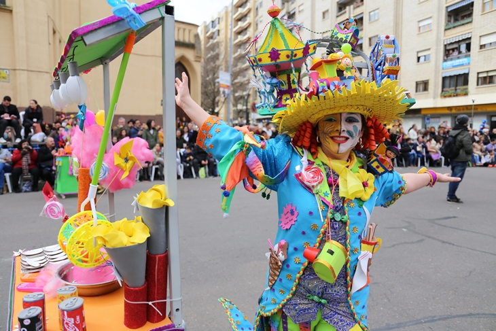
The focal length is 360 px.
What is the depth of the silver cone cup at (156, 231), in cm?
165.6
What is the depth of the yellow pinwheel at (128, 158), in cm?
194.5
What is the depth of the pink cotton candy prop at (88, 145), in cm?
213.9
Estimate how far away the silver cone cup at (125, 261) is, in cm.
157.3
